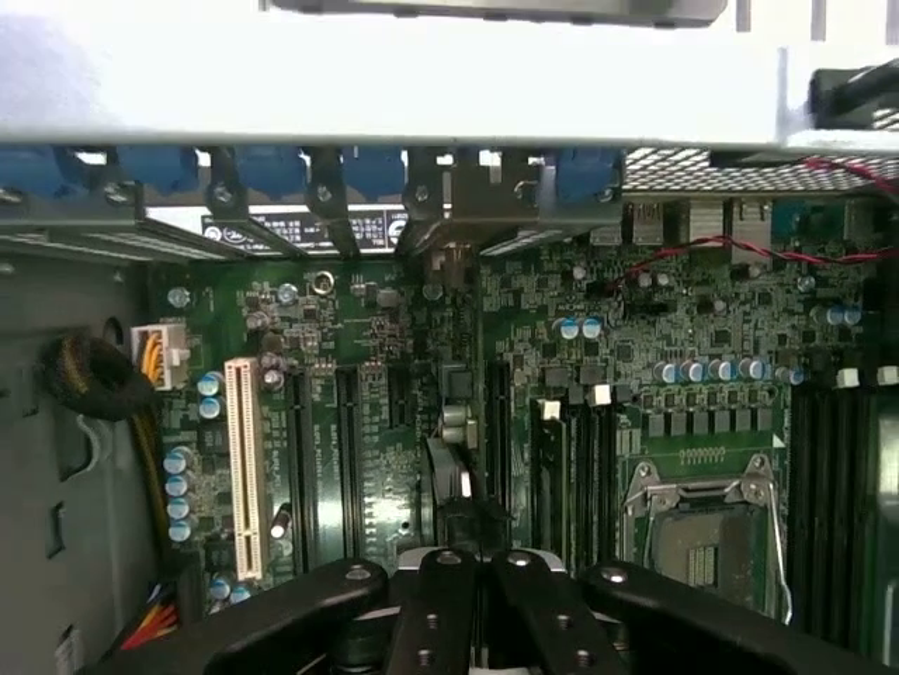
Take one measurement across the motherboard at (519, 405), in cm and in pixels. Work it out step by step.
True size ≈ 27.2 cm
Opposite edges: (165, 402), (790, 408)
Apparent size = √((790 − 165)² + (408 − 402)²) = 625 px
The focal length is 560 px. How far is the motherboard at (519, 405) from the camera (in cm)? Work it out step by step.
Distance from the camera = focal length × true size / apparent size = 560 × 27.2 / 625 = 24.4 cm
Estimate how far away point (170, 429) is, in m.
0.219
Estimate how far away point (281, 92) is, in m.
0.073
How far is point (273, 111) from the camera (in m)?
0.073
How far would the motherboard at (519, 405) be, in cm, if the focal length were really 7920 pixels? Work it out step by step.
Distance from the camera = focal length × true size / apparent size = 7920 × 27.2 / 625 = 344.7 cm
